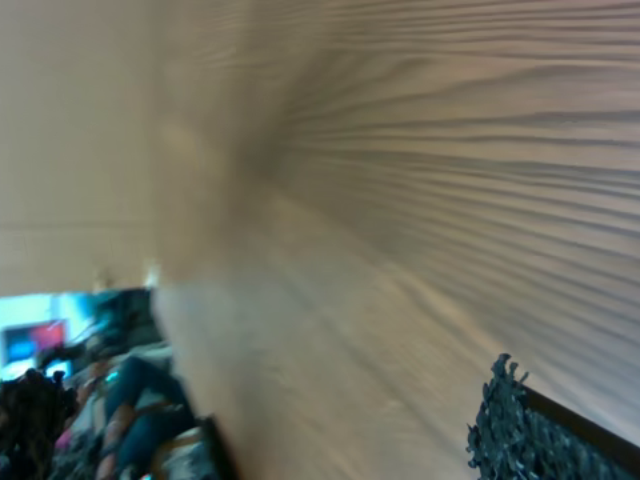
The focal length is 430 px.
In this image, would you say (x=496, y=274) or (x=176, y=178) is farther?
(x=176, y=178)

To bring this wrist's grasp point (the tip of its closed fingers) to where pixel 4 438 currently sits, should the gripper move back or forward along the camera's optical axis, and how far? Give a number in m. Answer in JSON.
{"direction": "back", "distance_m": 0.026}

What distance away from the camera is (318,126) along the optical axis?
34.3cm

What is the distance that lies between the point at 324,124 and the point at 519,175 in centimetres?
16.5

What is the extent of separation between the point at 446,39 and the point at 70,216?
70.1 centimetres

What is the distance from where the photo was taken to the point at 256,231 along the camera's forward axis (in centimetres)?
44.4

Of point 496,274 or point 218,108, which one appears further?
point 218,108

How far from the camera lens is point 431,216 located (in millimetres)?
250

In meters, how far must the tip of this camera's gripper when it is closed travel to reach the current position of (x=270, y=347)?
0.346

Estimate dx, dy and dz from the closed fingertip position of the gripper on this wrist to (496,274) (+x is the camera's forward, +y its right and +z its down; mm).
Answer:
(123, 94, -18)

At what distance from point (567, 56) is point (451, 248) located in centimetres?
10.0

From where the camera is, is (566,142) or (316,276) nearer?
(566,142)

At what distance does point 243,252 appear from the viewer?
1.566 feet

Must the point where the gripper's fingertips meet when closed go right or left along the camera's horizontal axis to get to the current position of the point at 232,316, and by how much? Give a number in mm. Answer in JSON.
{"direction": "left", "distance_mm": 95}

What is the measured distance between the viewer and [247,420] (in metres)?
0.485

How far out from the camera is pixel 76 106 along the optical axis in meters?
0.676

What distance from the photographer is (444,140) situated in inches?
9.45

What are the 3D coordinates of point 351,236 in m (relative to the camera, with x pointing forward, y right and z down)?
(0.312, 0.021, -0.002)

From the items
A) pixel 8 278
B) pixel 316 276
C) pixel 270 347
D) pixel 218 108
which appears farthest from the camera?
pixel 8 278

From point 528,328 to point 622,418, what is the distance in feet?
0.148

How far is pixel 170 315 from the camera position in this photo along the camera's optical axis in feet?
2.568

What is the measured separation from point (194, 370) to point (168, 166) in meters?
0.355

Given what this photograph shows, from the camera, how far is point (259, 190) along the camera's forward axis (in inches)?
17.10

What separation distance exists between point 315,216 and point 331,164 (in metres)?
0.045

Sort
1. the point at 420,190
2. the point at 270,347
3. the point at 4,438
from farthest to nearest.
the point at 270,347
the point at 420,190
the point at 4,438

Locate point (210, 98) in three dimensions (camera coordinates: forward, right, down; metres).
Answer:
(0.552, -0.144, -0.186)

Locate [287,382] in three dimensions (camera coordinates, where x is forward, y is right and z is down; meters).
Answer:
(0.400, -0.031, 0.131)
